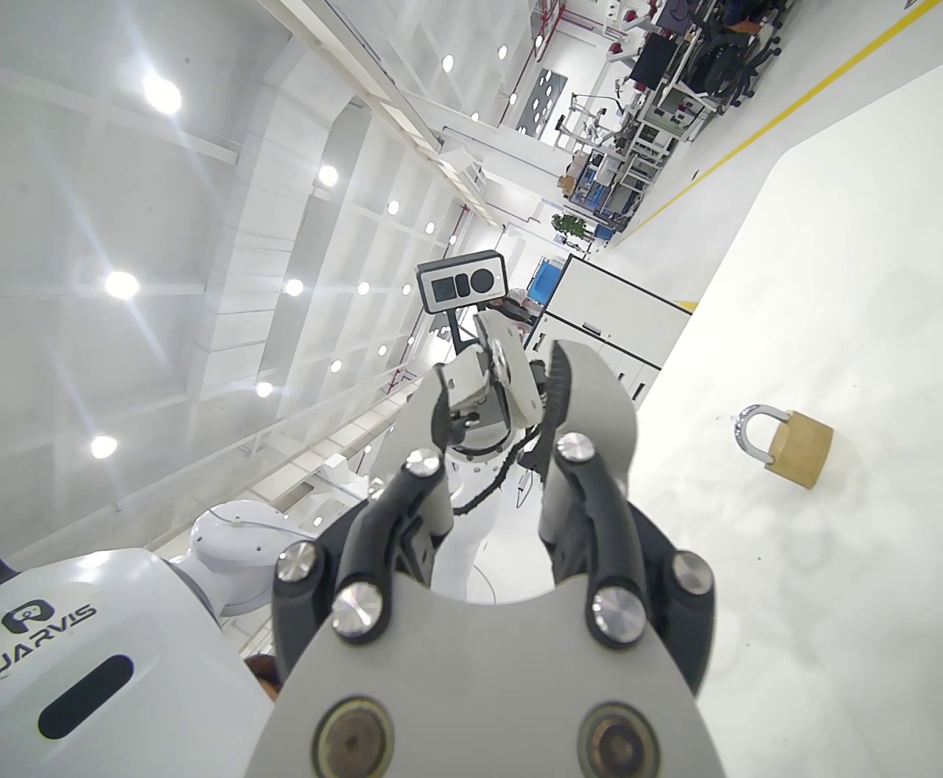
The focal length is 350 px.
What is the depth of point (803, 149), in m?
0.404
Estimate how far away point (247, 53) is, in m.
2.663
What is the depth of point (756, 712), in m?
0.179
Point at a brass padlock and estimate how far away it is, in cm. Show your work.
Location: (797, 454)
Endpoints: (737, 419), (825, 460)
Size in the image = √((825 − 737)² + (460 − 419)²) = 97 px
Actual size ≈ 6.2 cm
Depth = focal length × actual size ÷ size in the image = 350 × 6.2 ÷ 97 = 22.4 cm
